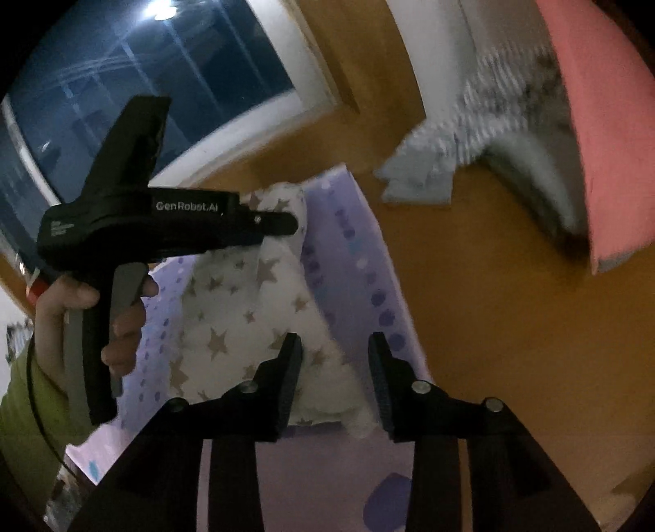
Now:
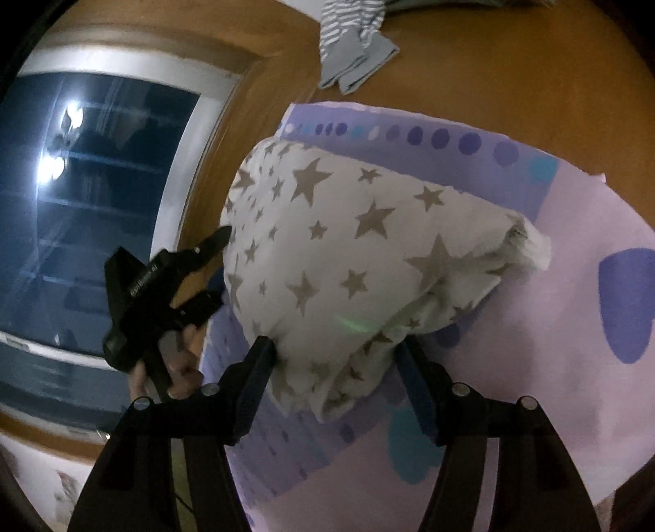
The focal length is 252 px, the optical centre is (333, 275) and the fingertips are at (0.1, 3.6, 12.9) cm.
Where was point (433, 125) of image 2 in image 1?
[393, 303]
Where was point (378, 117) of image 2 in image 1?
[374, 252]
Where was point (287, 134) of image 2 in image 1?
[320, 190]
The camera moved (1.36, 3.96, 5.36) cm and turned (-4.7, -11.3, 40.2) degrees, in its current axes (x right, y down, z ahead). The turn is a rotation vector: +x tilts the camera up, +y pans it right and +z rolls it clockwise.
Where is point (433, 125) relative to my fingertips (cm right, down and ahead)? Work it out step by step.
Same point in image 1: (393, 303)
Lens distortion: too large to triangulate
Depth ≈ 12.3 cm
Right of the camera ≈ 6.1 cm
Down from the camera ≈ -9.0 cm
From the fingertips = (right, down, depth) − fingertips = (6.1, -9.0, 12.3) − (0.1, 3.6, 12.9) = (6.0, -12.6, -0.6) cm
Between the fingers? no
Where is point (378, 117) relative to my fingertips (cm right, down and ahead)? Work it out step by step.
Same point in image 1: (374, 252)
Lens distortion: too large to triangulate
Depth ≈ 15.4 cm
Right of the camera ≈ 3.3 cm
Down from the camera ≈ -11.4 cm
From the fingertips = (right, down, depth) − fingertips = (3.3, -11.4, 15.4) − (0.1, 3.6, 12.9) = (3.2, -15.0, 2.5) cm
Between the fingers? no
